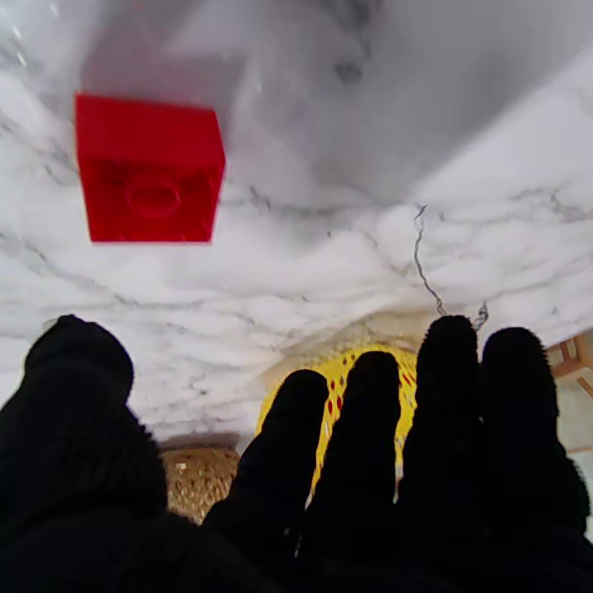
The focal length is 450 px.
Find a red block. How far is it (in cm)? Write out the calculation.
Location: (150, 151)
Edges: (79, 168), (223, 168)
Apparent span = 223 - 79 = 144 px
Physical span ≈ 3.1 cm
Distance = focal length * physical span / apparent span = 450 * 3.1 / 144 = 9.7 cm
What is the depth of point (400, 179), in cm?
16.4
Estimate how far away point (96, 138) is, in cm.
9.8
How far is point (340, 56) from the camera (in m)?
0.115
